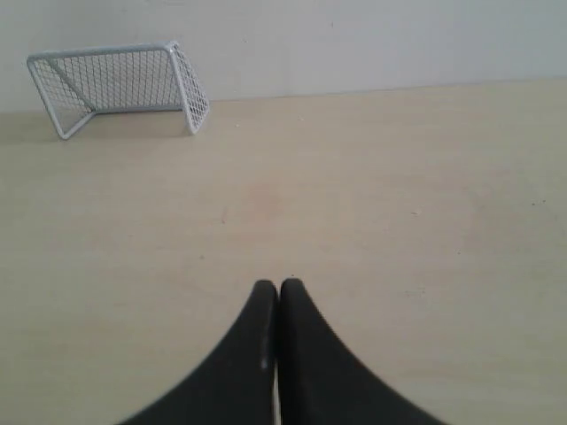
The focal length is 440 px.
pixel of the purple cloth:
No purple cloth visible
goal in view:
Yes
